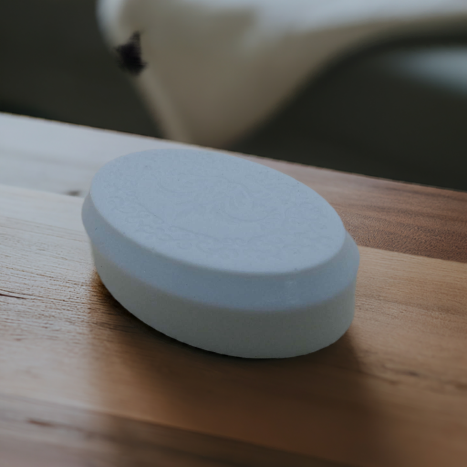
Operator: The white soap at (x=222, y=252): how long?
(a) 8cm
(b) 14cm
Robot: a
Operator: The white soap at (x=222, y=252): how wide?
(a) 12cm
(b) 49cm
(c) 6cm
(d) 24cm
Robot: c
